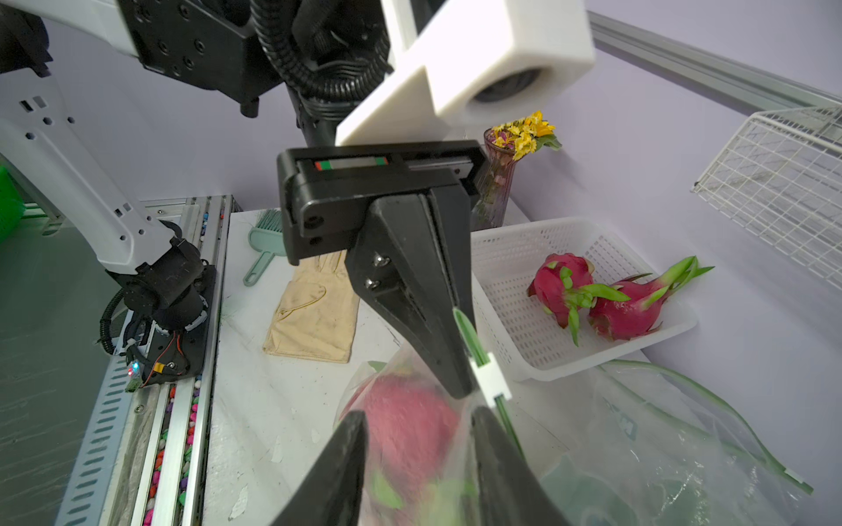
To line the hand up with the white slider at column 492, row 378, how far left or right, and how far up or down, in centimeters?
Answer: 2.4 cm right, 1.2 cm up.
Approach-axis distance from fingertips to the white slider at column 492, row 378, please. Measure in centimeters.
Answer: 0.7 cm.
